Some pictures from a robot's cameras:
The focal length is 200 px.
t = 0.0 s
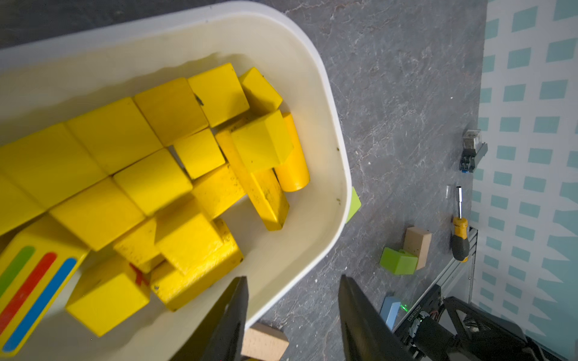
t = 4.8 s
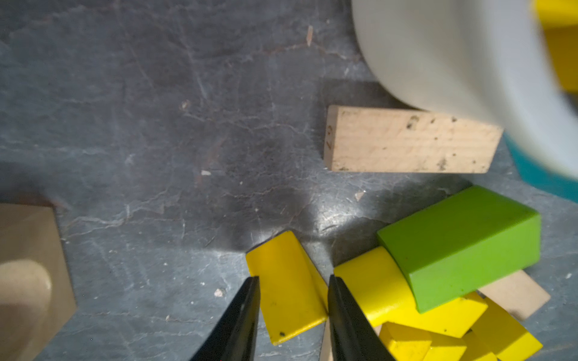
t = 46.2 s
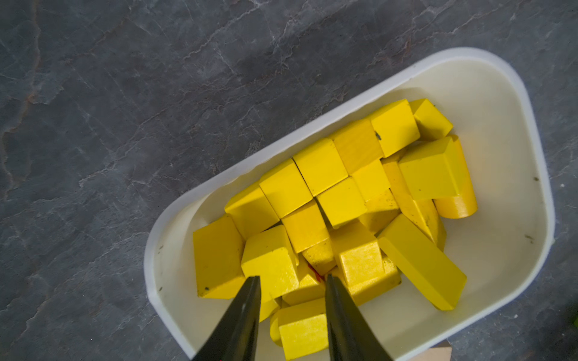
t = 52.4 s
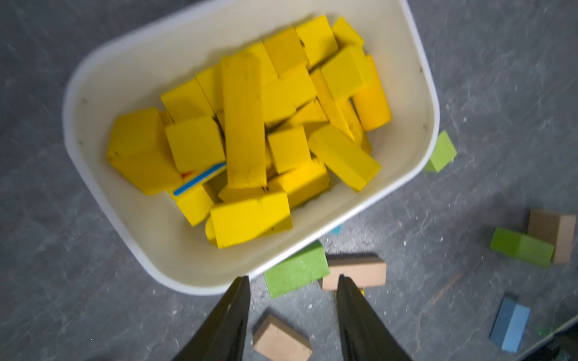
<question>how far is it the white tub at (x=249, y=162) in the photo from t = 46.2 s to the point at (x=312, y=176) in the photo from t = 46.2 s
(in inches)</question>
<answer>2.1in or so.</answer>
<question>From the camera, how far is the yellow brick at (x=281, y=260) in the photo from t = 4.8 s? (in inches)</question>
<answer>The yellow brick at (x=281, y=260) in the photo from t = 4.8 s sits about 3.9in away.</answer>
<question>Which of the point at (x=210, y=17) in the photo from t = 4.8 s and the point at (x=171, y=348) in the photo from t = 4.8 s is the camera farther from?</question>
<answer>I think the point at (x=171, y=348) in the photo from t = 4.8 s.</answer>
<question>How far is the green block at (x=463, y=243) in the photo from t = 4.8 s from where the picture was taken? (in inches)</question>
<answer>Roughly 3.5in from the viewpoint.</answer>
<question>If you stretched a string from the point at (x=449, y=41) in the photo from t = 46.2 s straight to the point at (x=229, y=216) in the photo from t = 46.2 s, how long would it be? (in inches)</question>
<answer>Estimated: 8.7in.</answer>
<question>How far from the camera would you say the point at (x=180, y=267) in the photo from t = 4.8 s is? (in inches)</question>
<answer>4.1in from the camera.</answer>
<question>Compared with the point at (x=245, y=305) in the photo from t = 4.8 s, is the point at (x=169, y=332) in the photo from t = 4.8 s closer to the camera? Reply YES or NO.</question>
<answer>NO</answer>
